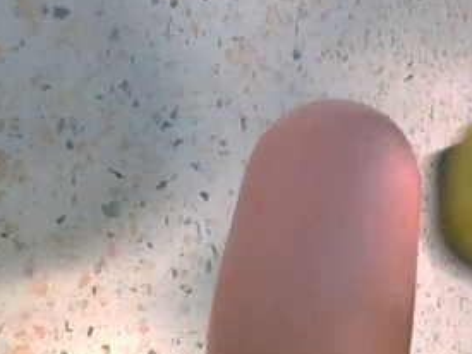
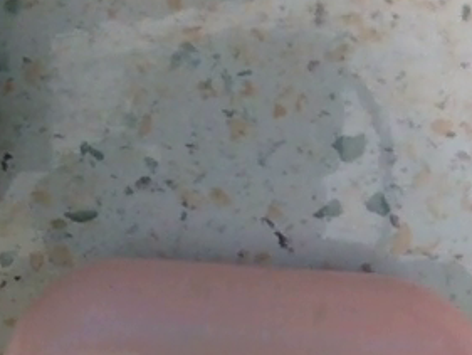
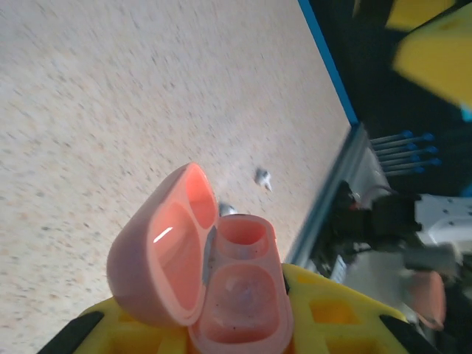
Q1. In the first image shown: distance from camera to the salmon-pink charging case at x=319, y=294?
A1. The distance from the camera to the salmon-pink charging case at x=319, y=294 is 6.5 centimetres.

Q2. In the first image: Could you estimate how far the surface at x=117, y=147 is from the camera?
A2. The depth at the surface at x=117, y=147 is 13.9 centimetres.

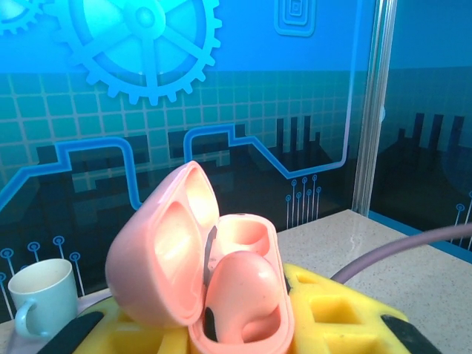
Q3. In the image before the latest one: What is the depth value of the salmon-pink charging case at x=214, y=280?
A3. Seen from the camera, the salmon-pink charging case at x=214, y=280 lies at a depth of 6.9 centimetres.

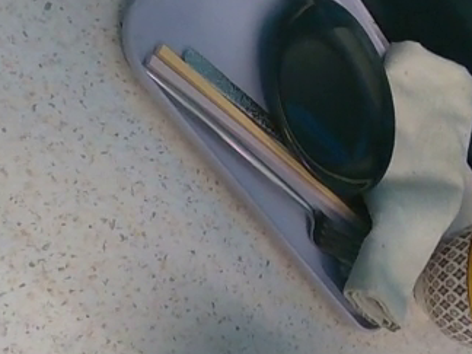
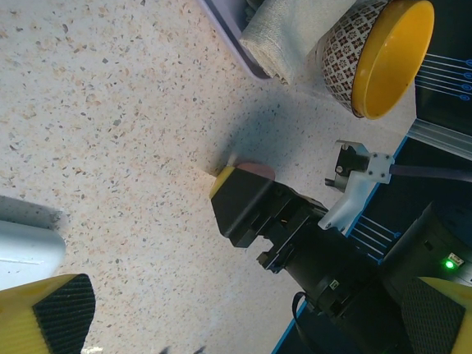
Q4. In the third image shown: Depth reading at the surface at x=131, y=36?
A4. The surface at x=131, y=36 sits 29.1 centimetres from the camera.

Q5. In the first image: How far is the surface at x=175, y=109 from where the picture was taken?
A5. From the lens, the surface at x=175, y=109 is about 15.2 centimetres away.

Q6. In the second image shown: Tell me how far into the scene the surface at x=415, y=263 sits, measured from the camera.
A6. The z-distance from the camera to the surface at x=415, y=263 is 9.1 centimetres.

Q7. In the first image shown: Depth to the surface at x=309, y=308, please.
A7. The distance between the lens and the surface at x=309, y=308 is 6.5 centimetres.

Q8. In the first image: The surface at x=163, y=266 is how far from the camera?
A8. The depth at the surface at x=163, y=266 is 14.8 centimetres.

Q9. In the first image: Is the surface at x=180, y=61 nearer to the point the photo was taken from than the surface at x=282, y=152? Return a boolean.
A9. false

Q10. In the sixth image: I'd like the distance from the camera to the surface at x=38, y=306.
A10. The surface at x=38, y=306 sits 7.3 centimetres from the camera.

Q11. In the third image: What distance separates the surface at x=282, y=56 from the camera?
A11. The camera sees the surface at x=282, y=56 at a depth of 49.1 centimetres.

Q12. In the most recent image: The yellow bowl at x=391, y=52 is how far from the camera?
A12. Relative to the camera, the yellow bowl at x=391, y=52 sits at a depth of 32.9 centimetres.

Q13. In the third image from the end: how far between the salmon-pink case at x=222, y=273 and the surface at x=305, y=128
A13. The segment joining the salmon-pink case at x=222, y=273 and the surface at x=305, y=128 has a length of 70.8 centimetres.

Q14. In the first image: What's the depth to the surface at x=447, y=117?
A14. From the lens, the surface at x=447, y=117 is about 27.3 centimetres away.

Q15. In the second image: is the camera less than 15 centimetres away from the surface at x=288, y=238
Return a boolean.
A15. true

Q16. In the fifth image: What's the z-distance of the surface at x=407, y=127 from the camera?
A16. Seen from the camera, the surface at x=407, y=127 lies at a depth of 50.0 centimetres.

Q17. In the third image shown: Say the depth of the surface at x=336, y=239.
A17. The distance from the camera to the surface at x=336, y=239 is 51.9 centimetres.

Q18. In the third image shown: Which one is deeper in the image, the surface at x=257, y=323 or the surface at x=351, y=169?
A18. Between the surface at x=351, y=169 and the surface at x=257, y=323, the object deeper in the scene is the surface at x=351, y=169.

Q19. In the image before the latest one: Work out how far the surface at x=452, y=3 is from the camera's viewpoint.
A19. The camera is separated from the surface at x=452, y=3 by 50.8 centimetres.

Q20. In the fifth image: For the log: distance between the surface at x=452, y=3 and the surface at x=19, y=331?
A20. The straight-line distance between the surface at x=452, y=3 and the surface at x=19, y=331 is 43.5 centimetres.

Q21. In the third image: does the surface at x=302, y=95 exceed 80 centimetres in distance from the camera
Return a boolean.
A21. false

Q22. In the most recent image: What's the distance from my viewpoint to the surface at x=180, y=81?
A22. The surface at x=180, y=81 has a depth from the camera of 22.7 centimetres.

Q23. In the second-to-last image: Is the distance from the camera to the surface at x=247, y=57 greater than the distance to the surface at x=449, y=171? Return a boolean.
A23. false

